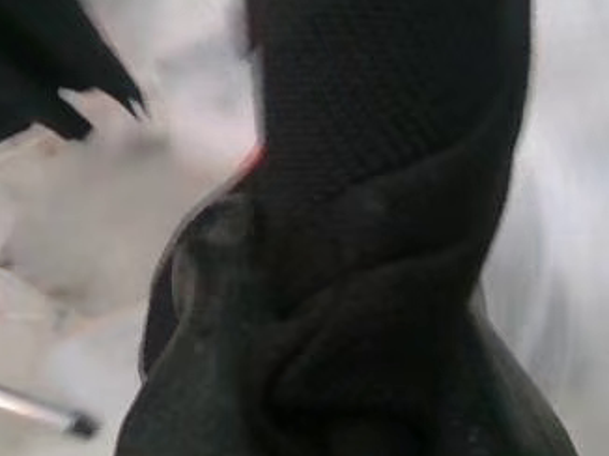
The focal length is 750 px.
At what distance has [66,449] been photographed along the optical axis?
0.911 meters

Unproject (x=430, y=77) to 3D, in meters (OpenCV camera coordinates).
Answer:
(0.011, -0.013, 0.064)

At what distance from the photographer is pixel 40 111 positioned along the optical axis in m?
0.813

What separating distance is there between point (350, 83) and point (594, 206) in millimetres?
793

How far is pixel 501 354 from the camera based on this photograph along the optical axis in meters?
0.064

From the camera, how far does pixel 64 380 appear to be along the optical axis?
37.20 inches

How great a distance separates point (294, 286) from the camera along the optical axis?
0.062 meters

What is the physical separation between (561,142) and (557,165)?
2.6 centimetres

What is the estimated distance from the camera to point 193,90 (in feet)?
3.318

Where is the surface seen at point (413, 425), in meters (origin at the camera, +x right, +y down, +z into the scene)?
(0.008, 0.015, 0.058)

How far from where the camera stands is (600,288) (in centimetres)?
77.7

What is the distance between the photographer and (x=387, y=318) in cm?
5.9

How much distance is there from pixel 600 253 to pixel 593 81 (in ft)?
0.644

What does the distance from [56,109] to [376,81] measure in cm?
82.6

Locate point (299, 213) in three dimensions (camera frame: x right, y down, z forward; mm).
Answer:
(0, -1, 64)

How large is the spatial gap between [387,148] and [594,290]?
774mm

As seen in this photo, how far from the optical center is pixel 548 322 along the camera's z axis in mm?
785
